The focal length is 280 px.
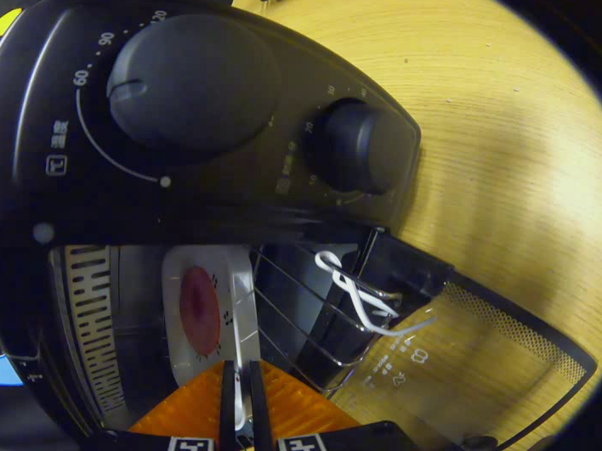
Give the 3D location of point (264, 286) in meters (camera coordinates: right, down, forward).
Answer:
(-0.030, 0.060, 0.232)

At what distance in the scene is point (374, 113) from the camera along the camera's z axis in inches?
3.25

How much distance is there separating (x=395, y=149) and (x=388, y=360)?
5.83 inches

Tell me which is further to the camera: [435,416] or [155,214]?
[435,416]

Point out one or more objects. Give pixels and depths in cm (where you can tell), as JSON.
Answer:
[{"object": "wooden table", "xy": [497, 121]}, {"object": "wire rack", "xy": [298, 317]}, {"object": "food", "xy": [200, 312], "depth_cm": 17.9}, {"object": "white plate", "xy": [178, 274]}, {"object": "open toaster oven", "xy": [200, 189], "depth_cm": 6.6}]

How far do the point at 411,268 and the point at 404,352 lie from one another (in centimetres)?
7.5

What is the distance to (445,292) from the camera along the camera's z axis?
14.1 centimetres

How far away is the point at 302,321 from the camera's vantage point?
200 millimetres

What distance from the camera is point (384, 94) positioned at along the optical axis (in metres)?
0.104

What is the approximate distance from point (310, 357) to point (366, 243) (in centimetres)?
9.9

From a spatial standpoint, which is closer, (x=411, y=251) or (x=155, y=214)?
(x=155, y=214)

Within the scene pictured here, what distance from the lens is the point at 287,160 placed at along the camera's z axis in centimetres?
8.1

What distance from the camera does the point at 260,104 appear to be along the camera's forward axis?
0.177 feet

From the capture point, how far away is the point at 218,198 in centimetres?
7.1

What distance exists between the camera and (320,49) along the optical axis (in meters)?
0.076

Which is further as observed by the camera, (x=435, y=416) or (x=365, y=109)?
(x=435, y=416)

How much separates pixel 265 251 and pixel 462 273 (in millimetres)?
151

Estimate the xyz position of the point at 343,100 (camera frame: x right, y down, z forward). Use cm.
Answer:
(1.7, -5.0, 8.8)
